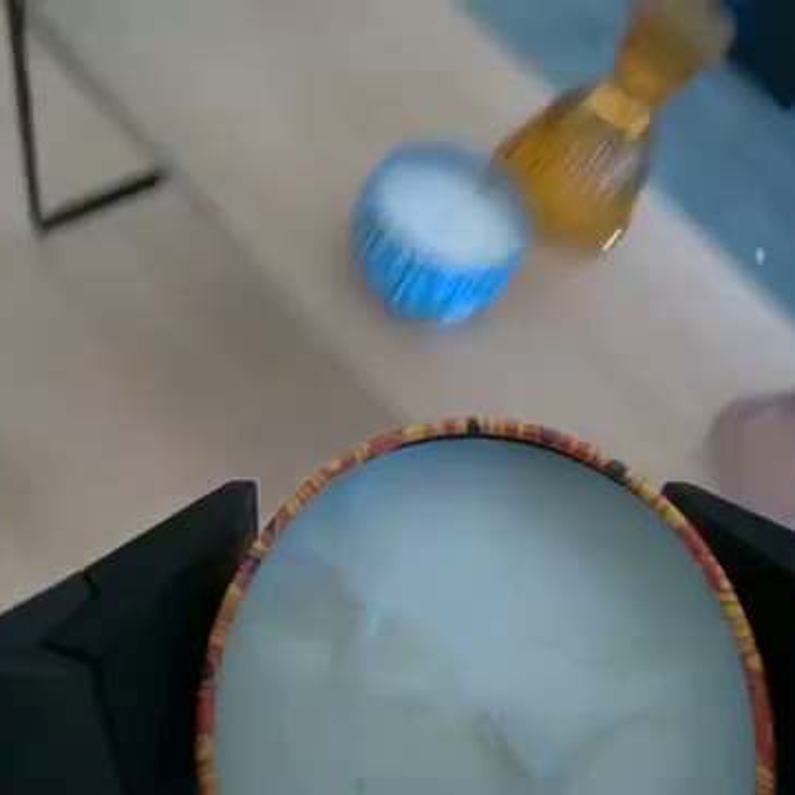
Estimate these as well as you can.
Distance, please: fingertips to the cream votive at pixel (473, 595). 30 mm
